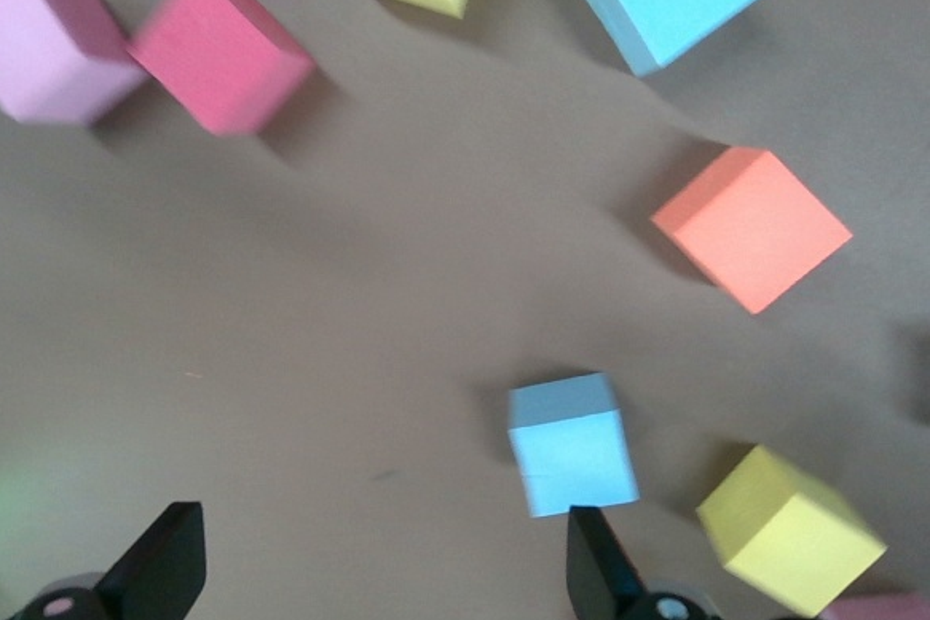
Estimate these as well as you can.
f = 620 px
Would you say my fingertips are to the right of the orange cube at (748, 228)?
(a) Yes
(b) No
b
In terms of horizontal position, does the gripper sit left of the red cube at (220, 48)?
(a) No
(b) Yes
a
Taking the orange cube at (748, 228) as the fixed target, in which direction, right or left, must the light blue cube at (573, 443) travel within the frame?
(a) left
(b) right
b
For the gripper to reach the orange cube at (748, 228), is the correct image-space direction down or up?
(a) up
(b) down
a
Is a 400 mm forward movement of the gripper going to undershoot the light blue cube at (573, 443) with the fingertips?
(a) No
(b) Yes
a
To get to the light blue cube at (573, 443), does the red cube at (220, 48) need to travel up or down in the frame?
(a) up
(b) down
b
